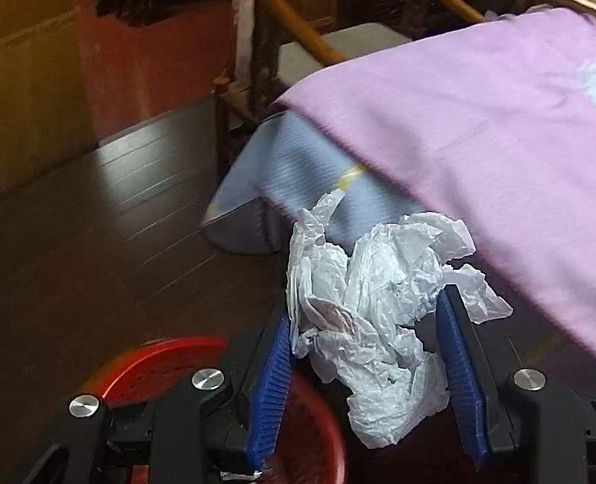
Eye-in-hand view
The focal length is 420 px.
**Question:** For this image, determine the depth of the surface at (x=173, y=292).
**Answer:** 104.4 cm.

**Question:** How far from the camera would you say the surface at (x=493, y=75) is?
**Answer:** 30.3 cm.

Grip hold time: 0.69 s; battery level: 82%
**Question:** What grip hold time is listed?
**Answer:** 0.69 s

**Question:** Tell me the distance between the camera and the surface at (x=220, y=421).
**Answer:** 7.6 cm.

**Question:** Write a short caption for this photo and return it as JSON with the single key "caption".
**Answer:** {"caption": "A gripper holds a crumpled white item near a red basket and a cloth-covered table."}

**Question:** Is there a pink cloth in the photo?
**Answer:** Yes, a pink cloth is spread out at the upper right.

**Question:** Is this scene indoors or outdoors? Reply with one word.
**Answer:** Indoors

